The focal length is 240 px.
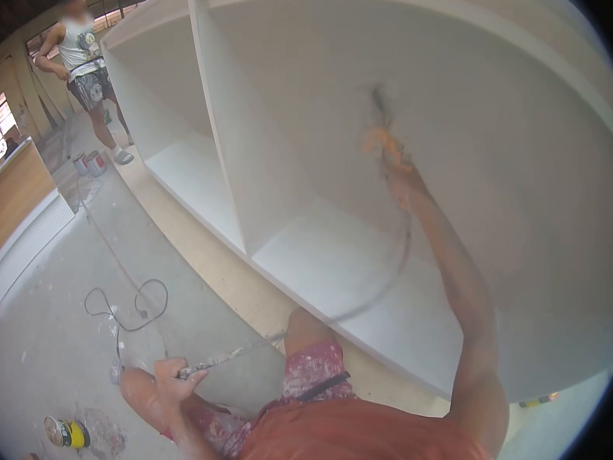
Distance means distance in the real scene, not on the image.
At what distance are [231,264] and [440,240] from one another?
79.1 cm

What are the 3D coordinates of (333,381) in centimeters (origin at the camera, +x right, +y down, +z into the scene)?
(8.1, 40.8, 54.9)

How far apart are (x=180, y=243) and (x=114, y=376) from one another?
2.300 feet

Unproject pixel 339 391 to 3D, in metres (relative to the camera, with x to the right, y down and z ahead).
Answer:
(0.100, 0.430, 0.527)

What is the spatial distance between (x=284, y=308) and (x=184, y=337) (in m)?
0.435

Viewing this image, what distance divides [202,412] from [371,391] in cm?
56.0

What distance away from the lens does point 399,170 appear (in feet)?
1.376

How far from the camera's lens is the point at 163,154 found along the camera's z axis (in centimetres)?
98.9

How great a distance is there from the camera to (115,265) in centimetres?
99.8

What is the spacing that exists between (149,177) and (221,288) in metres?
0.974

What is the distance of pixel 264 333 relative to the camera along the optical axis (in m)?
0.810

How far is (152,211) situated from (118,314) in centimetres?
61.0

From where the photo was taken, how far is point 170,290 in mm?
938

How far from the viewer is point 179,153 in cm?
94.9

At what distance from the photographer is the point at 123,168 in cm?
140.9

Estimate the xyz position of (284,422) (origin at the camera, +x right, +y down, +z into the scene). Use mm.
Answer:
(-36, 430, 400)

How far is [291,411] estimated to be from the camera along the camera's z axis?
0.452 m

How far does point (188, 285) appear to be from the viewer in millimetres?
939
